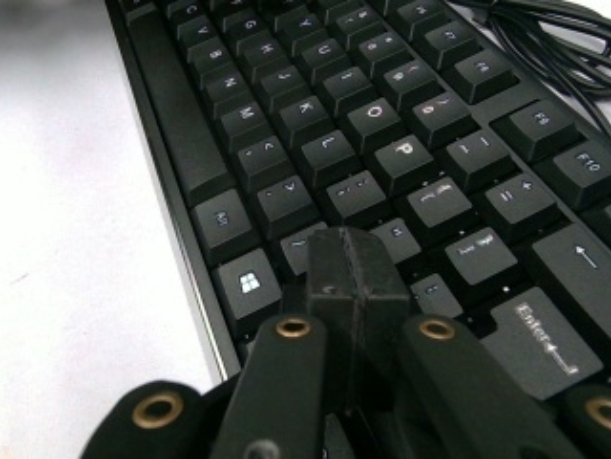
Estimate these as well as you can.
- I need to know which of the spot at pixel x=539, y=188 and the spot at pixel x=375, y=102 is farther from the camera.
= spot at pixel x=375, y=102
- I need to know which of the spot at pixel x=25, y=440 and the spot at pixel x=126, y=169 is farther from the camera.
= spot at pixel x=126, y=169
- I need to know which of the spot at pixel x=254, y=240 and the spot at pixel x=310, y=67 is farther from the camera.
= spot at pixel x=310, y=67
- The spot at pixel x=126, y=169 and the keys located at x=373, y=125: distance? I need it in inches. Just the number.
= 3.9
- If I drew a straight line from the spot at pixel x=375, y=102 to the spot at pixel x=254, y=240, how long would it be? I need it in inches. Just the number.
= 2.4
